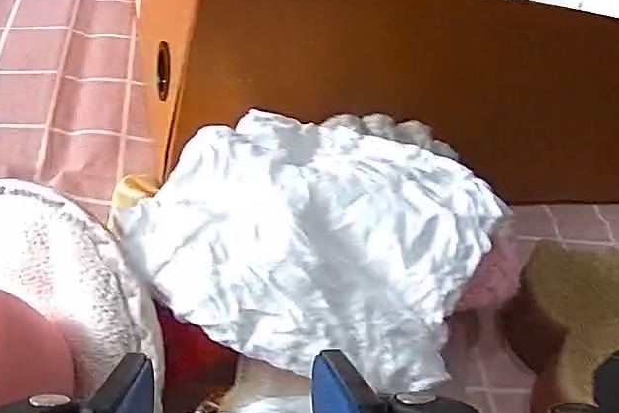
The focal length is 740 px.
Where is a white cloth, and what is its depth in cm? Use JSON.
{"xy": [298, 241], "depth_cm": 22.7}
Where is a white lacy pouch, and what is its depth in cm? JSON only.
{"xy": [14, 236], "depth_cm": 24.7}
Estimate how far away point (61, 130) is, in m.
0.356
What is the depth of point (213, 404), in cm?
22.6
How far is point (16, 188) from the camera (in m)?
0.249
